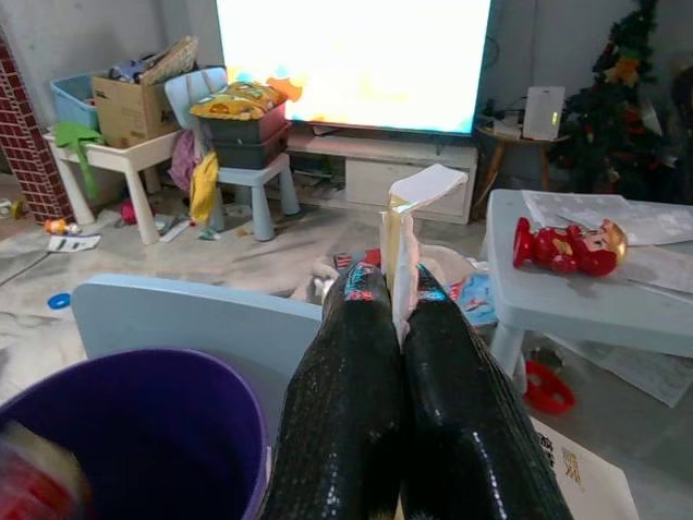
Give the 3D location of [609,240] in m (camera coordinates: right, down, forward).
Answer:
(0.473, -0.036, 0.794)

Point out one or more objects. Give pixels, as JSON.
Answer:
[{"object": "folded paper", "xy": [424, 186]}]

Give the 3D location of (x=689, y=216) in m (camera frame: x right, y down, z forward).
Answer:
(0.757, -0.096, 0.976)

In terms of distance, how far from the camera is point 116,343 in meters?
0.538

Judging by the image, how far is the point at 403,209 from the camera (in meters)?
0.085

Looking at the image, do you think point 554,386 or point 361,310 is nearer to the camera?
point 361,310

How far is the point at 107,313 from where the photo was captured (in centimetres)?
52.5

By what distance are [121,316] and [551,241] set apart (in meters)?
0.714

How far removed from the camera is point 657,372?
1202 mm

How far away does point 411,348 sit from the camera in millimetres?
65

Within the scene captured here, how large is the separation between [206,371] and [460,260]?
2.775ft

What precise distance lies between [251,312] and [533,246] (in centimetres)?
58.0

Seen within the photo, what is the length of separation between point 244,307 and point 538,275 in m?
0.594

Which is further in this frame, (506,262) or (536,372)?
(536,372)

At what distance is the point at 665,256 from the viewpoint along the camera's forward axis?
2.850 ft

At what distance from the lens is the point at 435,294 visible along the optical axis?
7.5 centimetres

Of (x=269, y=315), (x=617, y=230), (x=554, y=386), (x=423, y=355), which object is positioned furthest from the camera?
(x=554, y=386)

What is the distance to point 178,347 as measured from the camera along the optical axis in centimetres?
47.4
